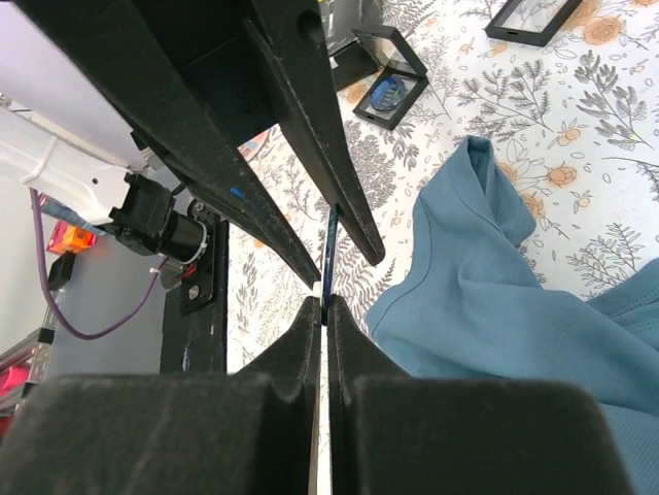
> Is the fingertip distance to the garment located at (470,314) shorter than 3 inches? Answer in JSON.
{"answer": false}
